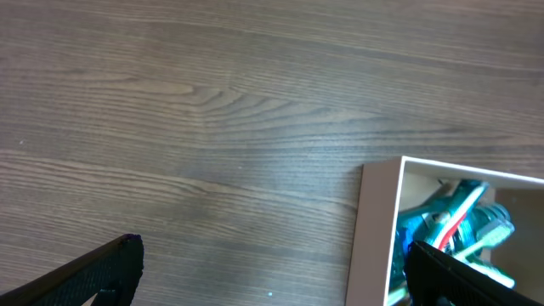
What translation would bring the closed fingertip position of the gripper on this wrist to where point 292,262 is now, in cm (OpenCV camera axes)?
(2.6, 10.3, 25.1)

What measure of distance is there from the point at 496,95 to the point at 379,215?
270mm

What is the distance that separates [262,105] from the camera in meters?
0.368

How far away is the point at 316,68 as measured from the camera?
1.239 ft

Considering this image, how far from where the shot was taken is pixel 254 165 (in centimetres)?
35.8

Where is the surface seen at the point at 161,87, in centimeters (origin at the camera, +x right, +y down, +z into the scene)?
(-14.7, -8.8, 36.5)

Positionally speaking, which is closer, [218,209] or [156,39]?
[218,209]

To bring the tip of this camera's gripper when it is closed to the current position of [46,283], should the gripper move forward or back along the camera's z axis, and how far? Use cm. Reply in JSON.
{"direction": "back", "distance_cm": 3.6}

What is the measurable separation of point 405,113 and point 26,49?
51.4 centimetres

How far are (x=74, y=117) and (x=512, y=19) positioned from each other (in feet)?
2.059

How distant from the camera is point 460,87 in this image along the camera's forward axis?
0.385m

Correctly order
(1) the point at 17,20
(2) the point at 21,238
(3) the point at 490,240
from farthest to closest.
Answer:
(1) the point at 17,20
(2) the point at 21,238
(3) the point at 490,240

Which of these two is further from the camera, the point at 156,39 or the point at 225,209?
the point at 156,39

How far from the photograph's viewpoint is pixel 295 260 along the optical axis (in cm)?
34.7

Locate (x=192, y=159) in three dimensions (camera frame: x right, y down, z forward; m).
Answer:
(-0.103, 0.007, 0.355)

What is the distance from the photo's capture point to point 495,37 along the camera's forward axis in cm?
39.6

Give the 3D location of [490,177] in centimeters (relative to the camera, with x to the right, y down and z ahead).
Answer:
(22.7, 2.5, 28.6)

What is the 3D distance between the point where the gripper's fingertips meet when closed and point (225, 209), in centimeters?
26.4

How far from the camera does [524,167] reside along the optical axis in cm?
37.6

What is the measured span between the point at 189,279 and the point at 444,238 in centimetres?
29.7

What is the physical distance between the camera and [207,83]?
1.208 ft

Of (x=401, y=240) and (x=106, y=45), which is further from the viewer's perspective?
(x=106, y=45)

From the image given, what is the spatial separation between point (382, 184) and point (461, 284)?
0.779ft

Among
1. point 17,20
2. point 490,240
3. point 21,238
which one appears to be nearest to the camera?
point 490,240

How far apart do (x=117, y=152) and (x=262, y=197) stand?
19.4 centimetres

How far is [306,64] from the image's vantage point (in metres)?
0.378

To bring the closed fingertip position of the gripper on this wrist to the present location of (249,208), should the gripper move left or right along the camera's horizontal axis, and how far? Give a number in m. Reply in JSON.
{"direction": "left", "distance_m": 0.029}
